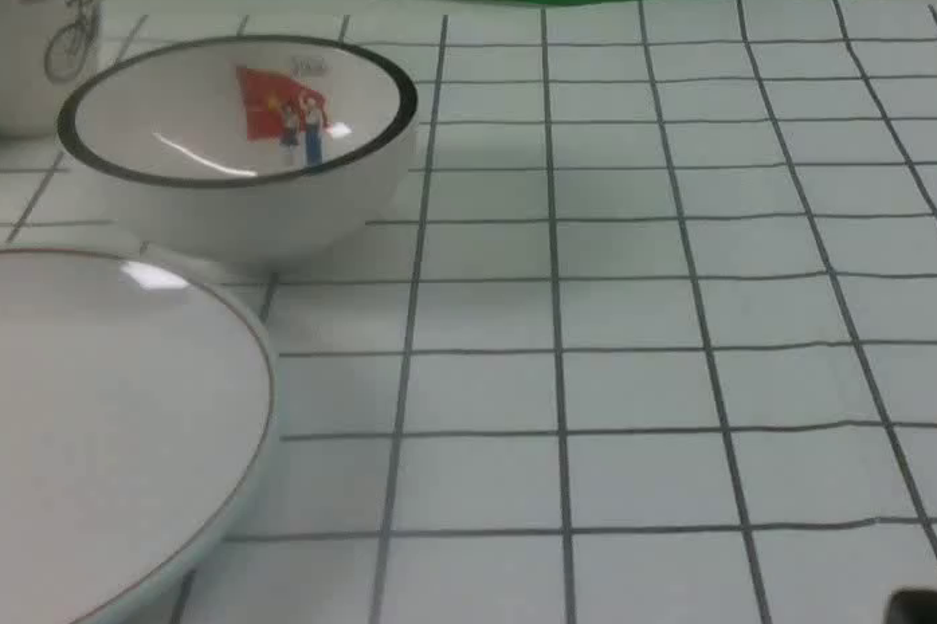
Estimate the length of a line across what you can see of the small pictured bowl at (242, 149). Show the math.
Real span ~ 10.7 cm
Edge pixels: (67, 152), (414, 152)
Span in the image = 414 - 67 = 347 px
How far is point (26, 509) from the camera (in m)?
0.32
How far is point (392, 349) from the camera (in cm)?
39.7
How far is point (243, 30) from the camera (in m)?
0.61
